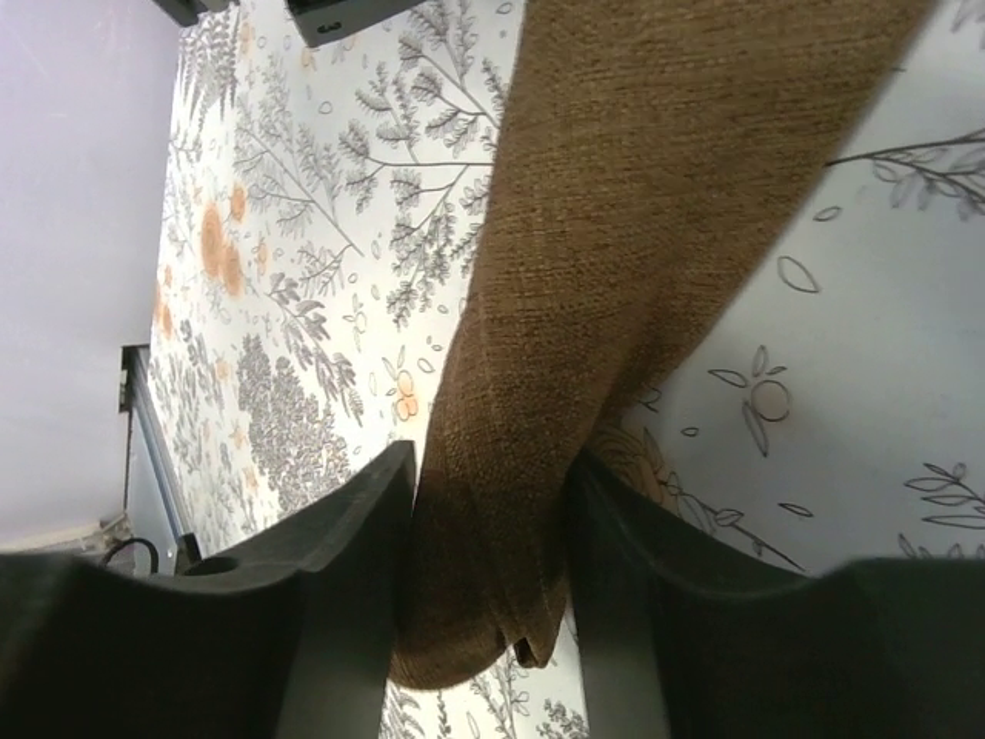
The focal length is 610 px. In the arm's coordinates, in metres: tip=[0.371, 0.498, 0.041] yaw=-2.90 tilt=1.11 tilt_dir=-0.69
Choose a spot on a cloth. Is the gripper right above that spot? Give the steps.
Cloth: at (671, 127)
Where the gripper would land: (542, 445)
Gap right in the picture ≈ 0.052 m
Gap up in the picture ≈ 0.064 m
Picture right, in the arm's axes = (cos(yaw), sin(yaw)) = (cos(-2.90), sin(-2.90)) = (-0.971, -0.239)
Picture up, in the arm's axes = (-sin(yaw), cos(yaw)) = (0.239, -0.971)
Move = gap right × picture right + gap up × picture up = 0.052 × (-0.971, -0.239) + 0.064 × (0.239, -0.971) = (-0.035, -0.075) m
New position = tip + move = (0.371, 0.498) + (-0.035, -0.075) = (0.336, 0.423) m
Distance to move = √((-0.035)² + (-0.075)²) = 0.083 m
Lined up (within 0.02 m)? 0.083 ≥ 0.02, so no
